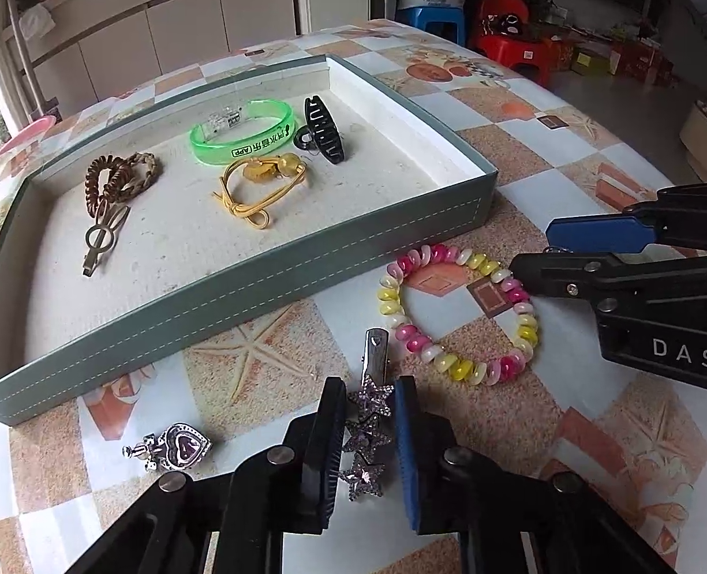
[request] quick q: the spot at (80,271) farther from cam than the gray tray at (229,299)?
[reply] yes
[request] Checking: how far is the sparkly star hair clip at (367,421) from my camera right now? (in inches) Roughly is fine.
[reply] Close to 5 inches.
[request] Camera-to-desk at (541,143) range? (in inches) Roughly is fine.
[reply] 9 inches from the camera.
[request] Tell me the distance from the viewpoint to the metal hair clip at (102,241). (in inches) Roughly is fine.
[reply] I'd estimate 7 inches.
